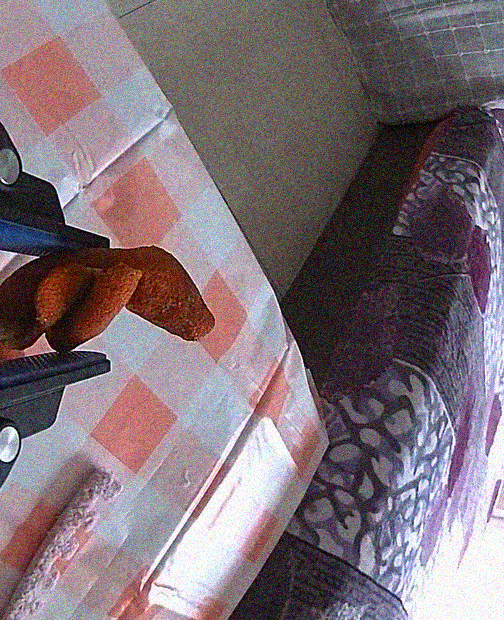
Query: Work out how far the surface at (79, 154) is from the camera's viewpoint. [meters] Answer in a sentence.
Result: The surface at (79, 154) lies at roughly 0.275 m from the camera.
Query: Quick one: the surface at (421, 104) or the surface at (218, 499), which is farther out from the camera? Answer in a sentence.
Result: Of the surface at (218, 499) and the surface at (421, 104), the one with the larger depth is the surface at (421, 104).
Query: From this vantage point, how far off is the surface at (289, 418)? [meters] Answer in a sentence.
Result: From where the picture was taken, the surface at (289, 418) is about 0.472 m away.
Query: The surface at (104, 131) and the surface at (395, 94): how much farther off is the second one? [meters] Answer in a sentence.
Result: Relative to the surface at (104, 131), the surface at (395, 94) is further back by 0.850 m.
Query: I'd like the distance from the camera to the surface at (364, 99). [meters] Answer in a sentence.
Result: The distance from the camera to the surface at (364, 99) is 1.182 m.
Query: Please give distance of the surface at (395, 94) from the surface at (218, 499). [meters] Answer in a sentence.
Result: From the surface at (395, 94) to the surface at (218, 499) it is 1.159 m.
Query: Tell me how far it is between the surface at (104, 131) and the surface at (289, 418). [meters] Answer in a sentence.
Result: The distance separating the surface at (104, 131) and the surface at (289, 418) is roughly 0.331 m.
